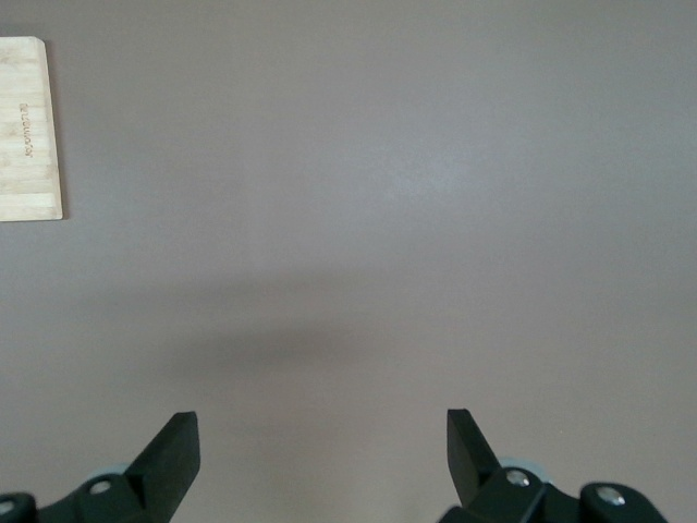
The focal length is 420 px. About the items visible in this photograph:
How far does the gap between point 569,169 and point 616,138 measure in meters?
0.076

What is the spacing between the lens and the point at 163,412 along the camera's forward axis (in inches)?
24.40

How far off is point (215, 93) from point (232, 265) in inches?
9.32

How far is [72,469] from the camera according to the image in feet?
2.065

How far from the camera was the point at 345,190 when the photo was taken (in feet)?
1.914

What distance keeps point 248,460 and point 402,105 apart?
1.833 ft

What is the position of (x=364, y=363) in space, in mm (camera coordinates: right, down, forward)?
(19, 145, 609)

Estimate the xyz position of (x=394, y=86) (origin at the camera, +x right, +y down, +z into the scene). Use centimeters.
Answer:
(5.9, -23.9, 56.8)

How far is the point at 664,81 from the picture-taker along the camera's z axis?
0.563 m

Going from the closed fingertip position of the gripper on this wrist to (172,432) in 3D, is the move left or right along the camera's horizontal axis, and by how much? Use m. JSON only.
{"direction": "left", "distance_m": 0.049}

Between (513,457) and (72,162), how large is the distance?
2.500 feet

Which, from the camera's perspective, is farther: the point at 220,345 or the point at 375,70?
the point at 220,345

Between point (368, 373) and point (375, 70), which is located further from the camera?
point (368, 373)

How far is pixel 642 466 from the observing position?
62.0 cm

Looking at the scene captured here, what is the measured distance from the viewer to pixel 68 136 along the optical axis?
0.577 meters

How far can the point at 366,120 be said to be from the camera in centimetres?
57.3

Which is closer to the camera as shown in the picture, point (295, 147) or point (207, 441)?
point (295, 147)

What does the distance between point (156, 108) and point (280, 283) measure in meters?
0.295

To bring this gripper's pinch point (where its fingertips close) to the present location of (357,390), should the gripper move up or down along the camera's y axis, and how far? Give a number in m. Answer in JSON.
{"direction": "down", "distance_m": 0.126}

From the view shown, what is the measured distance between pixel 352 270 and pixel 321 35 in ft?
1.051

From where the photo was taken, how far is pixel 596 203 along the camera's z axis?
1.906 feet

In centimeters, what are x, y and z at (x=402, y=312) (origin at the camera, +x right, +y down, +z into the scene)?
(7.3, 7.0, 60.1)

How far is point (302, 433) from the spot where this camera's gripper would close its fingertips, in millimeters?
500

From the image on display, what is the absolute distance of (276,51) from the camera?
1.852ft

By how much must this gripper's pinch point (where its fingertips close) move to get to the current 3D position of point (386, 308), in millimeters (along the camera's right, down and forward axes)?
(60, 5, 437)
